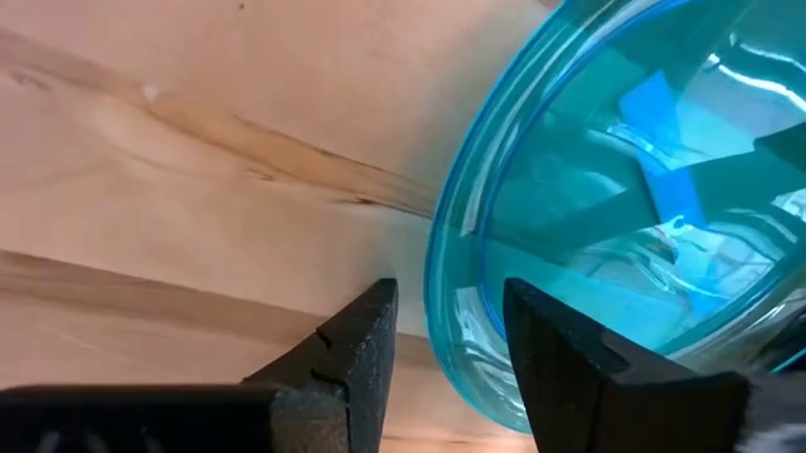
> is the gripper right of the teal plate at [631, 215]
No
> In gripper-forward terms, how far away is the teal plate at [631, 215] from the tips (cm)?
2.8
